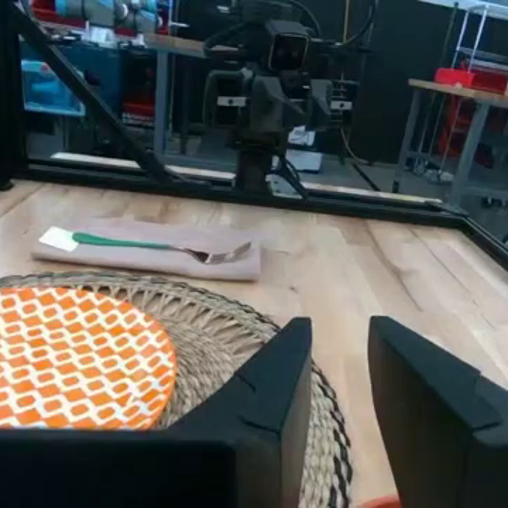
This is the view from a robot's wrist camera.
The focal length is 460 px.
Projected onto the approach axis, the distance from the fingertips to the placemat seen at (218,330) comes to 257 millimetres.
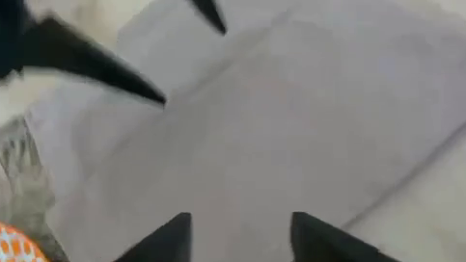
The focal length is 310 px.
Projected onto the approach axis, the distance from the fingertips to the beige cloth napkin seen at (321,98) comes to 99 millimetres.
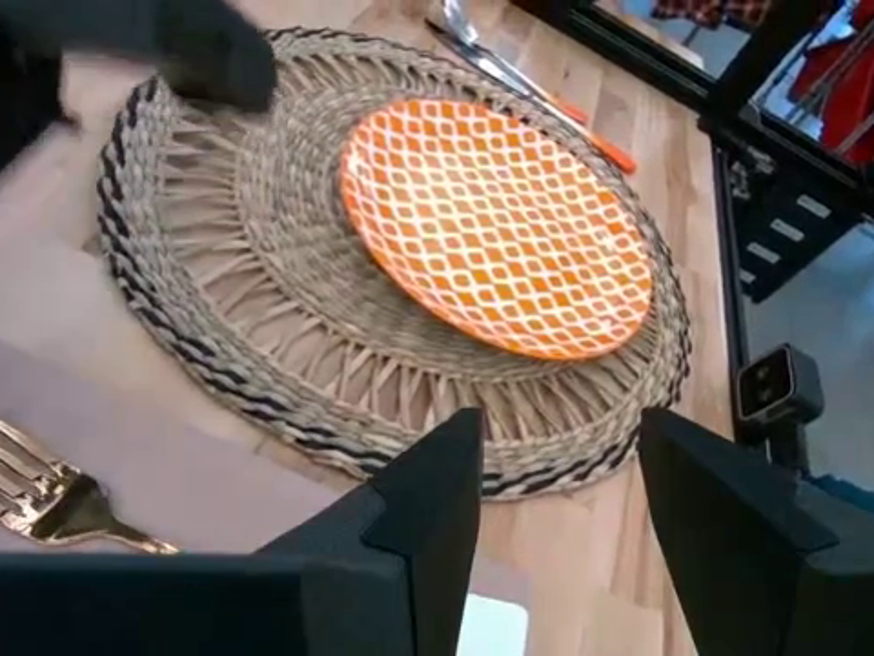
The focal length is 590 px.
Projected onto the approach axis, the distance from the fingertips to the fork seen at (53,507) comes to 74 millimetres.
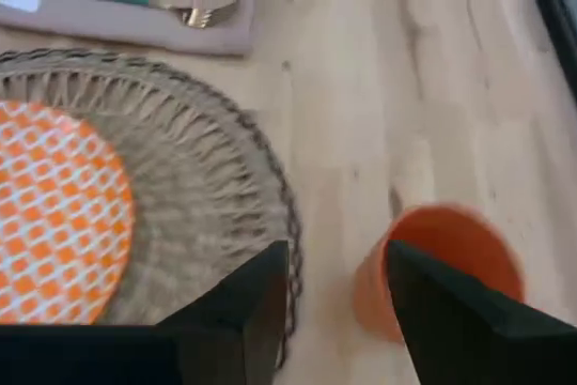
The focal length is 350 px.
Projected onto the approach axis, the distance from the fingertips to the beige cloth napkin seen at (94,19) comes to 271 millimetres.
